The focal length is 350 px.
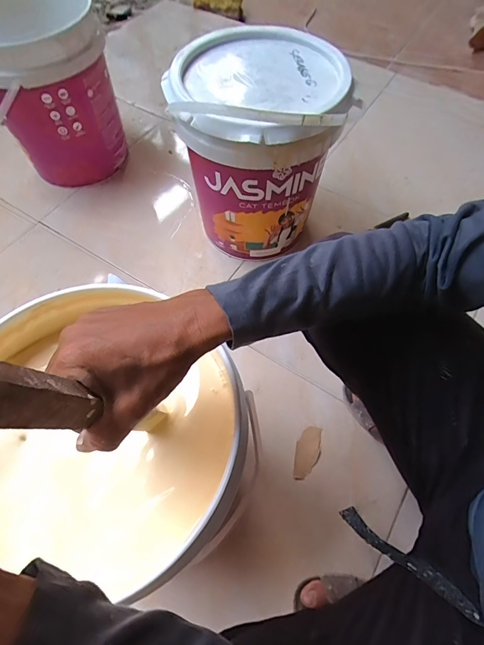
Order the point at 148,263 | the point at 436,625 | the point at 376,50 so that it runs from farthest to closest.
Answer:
the point at 376,50
the point at 148,263
the point at 436,625

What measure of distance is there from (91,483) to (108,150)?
823 mm

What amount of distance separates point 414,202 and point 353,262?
0.973 metres

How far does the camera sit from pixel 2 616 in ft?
0.406

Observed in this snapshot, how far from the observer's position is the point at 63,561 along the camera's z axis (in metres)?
0.316

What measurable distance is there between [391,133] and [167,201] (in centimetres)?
73.1

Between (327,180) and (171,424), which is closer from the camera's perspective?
(171,424)

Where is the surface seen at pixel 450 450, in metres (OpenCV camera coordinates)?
(0.233, 0.143, 0.396)

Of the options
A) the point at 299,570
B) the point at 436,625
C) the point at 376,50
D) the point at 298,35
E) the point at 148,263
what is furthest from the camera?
the point at 376,50

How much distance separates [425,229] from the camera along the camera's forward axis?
30.3 centimetres

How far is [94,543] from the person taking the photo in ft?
1.064

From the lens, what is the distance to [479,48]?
129.7cm

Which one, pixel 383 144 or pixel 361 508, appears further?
pixel 383 144

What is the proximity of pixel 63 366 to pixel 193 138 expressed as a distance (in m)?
0.471

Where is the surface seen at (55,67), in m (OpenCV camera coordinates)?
(-0.369, -0.506, 0.700)

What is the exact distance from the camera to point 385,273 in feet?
0.956

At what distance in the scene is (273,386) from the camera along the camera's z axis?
676 mm

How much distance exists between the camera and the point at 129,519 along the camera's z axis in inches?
13.14

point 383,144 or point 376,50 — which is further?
point 376,50

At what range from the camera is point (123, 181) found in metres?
0.949

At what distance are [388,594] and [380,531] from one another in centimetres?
24.8

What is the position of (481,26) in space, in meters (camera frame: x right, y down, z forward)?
(0.909, -1.123, 1.336)

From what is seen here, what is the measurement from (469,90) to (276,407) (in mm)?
1311
